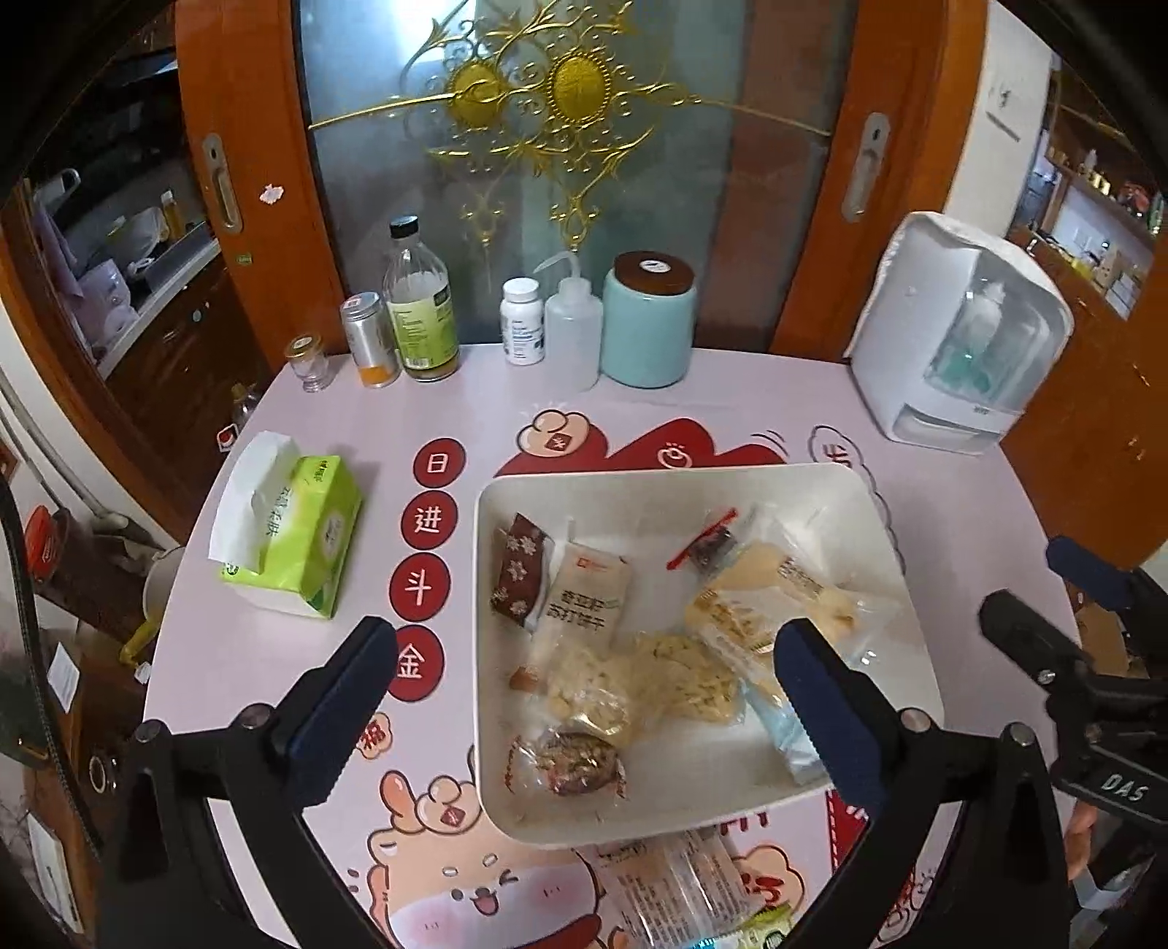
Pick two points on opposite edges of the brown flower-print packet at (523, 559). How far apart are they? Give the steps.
Actual size ≈ 8.3 cm
Edges: (514, 624), (529, 520)
Size in the image = √((529 − 514)² + (624 − 520)²) = 105 px
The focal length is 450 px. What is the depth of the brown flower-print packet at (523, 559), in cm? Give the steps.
Depth = focal length × actual size / size in the image = 450 × 8.3 / 105 = 35.6 cm
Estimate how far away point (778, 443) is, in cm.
46.8
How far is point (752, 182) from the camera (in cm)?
41.1
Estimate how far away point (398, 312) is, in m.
0.422
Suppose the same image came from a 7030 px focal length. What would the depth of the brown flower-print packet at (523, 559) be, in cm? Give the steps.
Depth = focal length × actual size / size in the image = 7030 × 8.3 / 105 = 555.7 cm
